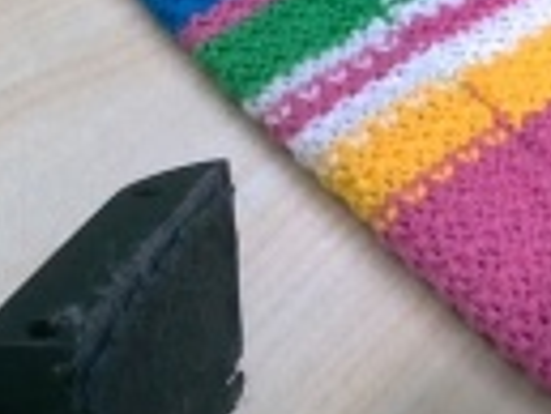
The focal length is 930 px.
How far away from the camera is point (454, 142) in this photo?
0.509ft

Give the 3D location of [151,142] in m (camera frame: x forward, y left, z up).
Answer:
(0.164, 0.020, 0.011)

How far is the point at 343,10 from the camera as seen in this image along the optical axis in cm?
17.0

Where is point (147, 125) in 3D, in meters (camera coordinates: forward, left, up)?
(0.166, 0.021, 0.014)

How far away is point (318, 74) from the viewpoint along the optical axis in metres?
0.163

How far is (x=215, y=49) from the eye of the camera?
0.166 metres

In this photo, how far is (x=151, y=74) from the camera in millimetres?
171

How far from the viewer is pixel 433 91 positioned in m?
0.160

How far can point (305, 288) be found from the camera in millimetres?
152

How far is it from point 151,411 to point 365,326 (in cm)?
7.1

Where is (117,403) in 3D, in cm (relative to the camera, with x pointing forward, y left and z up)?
(7.5, 1.1, -1.5)

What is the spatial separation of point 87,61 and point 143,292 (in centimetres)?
10.0

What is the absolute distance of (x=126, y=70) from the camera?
0.171 meters

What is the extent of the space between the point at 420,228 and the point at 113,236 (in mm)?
72

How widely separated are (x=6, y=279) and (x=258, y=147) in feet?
0.145

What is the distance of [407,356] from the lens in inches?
5.79
